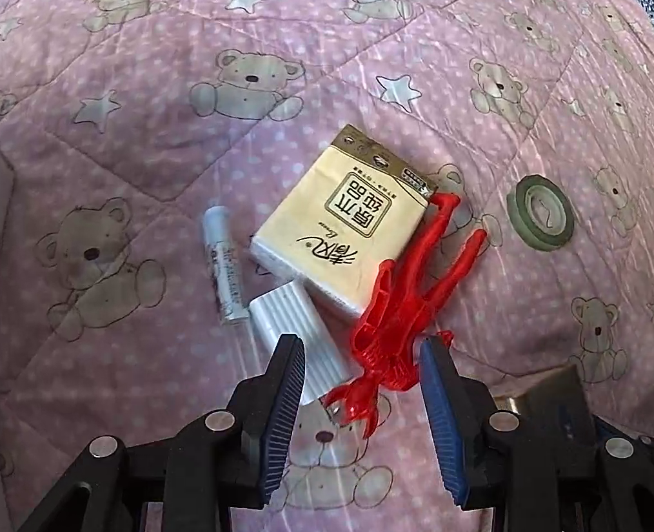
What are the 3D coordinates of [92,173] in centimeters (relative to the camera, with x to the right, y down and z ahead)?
(-11.5, -4.3, 16.5)

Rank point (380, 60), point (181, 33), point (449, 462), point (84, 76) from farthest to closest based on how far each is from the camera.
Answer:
point (380, 60), point (181, 33), point (84, 76), point (449, 462)

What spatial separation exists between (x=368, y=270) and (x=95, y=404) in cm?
12.8

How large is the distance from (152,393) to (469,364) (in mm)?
145

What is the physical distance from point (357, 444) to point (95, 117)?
0.669 feet

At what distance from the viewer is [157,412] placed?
0.144 metres

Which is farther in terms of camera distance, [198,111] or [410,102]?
[410,102]

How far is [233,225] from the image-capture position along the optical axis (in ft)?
0.573

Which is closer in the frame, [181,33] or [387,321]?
[387,321]

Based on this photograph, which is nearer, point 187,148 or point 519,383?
point 519,383

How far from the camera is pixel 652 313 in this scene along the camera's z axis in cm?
22.5

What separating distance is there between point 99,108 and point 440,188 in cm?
19.2

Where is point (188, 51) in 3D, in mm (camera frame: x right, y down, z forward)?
(-84, -123, 198)

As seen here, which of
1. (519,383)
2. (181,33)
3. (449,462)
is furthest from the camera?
(181,33)

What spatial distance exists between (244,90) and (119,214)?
93 millimetres

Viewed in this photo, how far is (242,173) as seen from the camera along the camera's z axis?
18.3 cm

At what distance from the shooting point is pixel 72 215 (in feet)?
0.516

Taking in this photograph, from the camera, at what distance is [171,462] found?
0.068 m

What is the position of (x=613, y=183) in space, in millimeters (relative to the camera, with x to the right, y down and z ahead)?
(231, -64, 255)

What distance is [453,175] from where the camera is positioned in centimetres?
21.3

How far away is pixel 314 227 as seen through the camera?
0.157 m

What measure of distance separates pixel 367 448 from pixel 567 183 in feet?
0.721

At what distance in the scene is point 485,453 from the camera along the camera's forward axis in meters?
0.072
